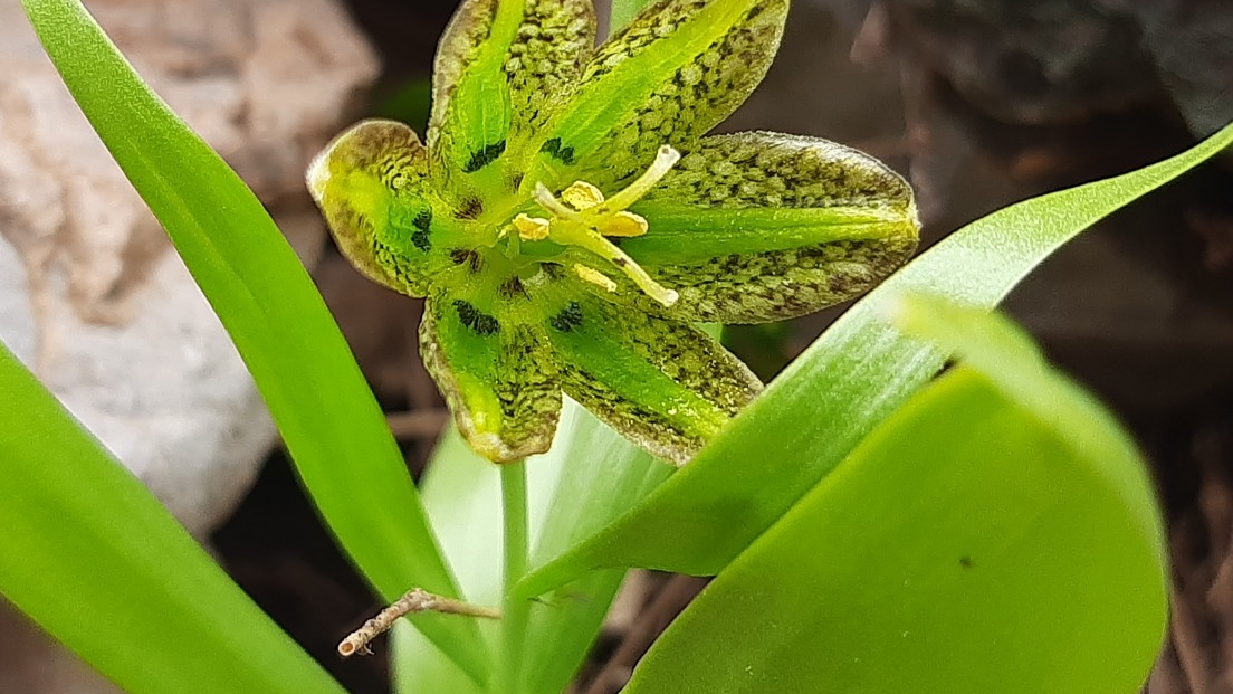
In the real world, how wide is the green petal at (770,227)?
=> ~1.4cm
The green leaf at (238,277) is how far from the green flower at (604,207)?
=> ~3.0cm
